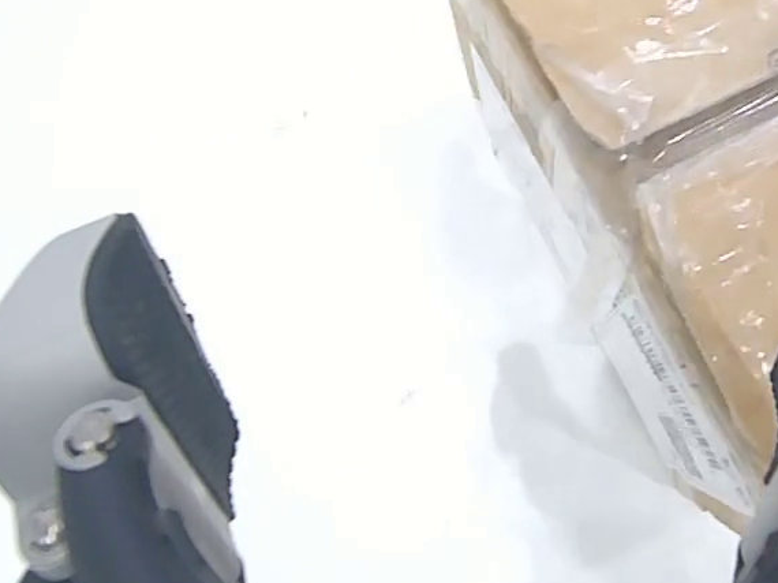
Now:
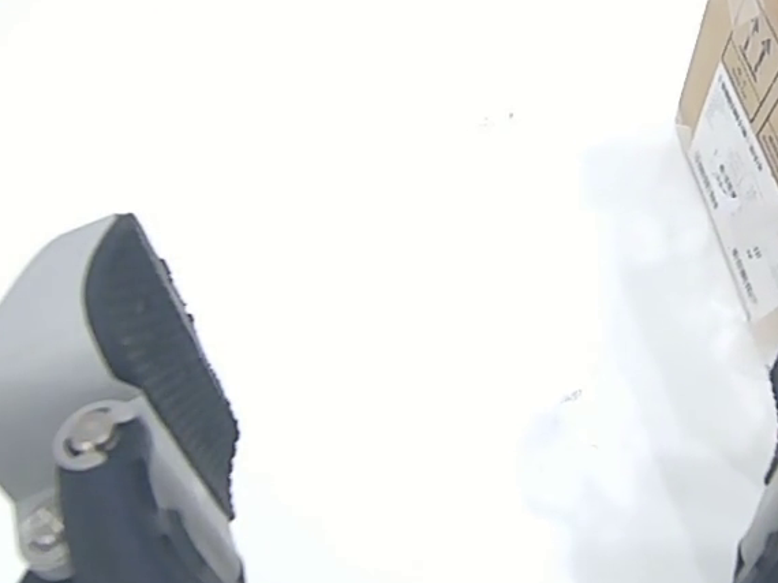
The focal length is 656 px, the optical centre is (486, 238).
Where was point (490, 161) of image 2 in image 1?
[291, 166]
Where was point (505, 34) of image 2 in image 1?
[289, 27]
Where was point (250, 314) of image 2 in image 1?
hidden
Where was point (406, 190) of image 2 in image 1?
[208, 212]
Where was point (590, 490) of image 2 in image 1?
[438, 487]
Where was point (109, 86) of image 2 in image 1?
out of view
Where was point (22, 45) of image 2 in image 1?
out of view
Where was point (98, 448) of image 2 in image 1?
on the gripper
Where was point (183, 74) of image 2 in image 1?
out of view
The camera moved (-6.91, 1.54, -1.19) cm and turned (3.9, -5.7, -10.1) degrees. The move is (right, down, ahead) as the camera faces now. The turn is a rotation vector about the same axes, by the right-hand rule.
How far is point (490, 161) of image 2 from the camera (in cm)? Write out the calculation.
Same point in image 1: (291, 166)
Lens distortion: small
Corrected for the turn = (291, 166) rotated by (-3.9, 5.7, 10.1) degrees = (372, 185)
Shift in x = 372 - 490 = -118 px
Pixels from centre = 372 - 486 = -114 px
Depth = (focal length * move right - pixels from centre * move ahead) / shift = (656 * (-6.91) - (-114) * (-1.19)) / (-118) = (-4532.96 - 135.66) / (-118) = -4668.62 / (-118) = 39.6 cm
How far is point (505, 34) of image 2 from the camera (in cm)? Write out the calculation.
Same point in image 1: (289, 27)
Lens distortion: small
Corrected for the turn = (289, 27) rotated by (-3.9, 5.7, 10.1) degrees = (395, 55)
Shift in x = 395 - 505 = -110 px
Pixels from centre = 395 - 486 = -91 px
Depth = (focal length * move right - pixels from centre * move ahead) / shift = (656 * (-6.91) - (-91) * (-1.19)) / (-110) = (-4532.96 - 108.29) / (-110) = -4641.25 / (-110) = 42.2 cm
